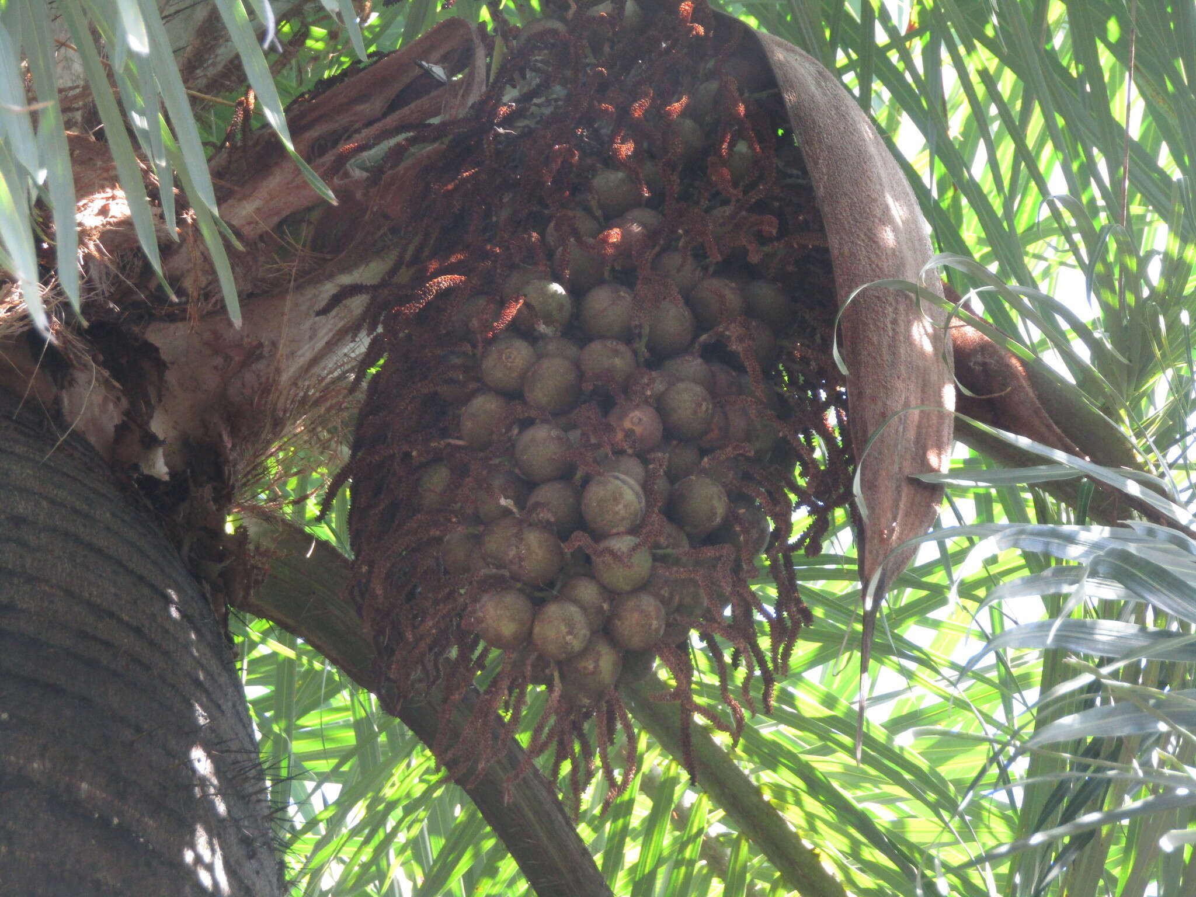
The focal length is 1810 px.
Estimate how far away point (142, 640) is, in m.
1.06
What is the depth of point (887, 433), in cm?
102.4
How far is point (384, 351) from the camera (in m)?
1.22
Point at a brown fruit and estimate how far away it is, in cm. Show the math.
Pixel: (500, 618)
Edges: (461, 622), (531, 616)
Size in pixels = √((531 − 461)² + (622 − 616)²) = 70 px
Real size ≈ 4.2 cm
Distance from the camera = focal length × real size / size in pixels = 1810 × 4.2 / 70 = 108.6 cm
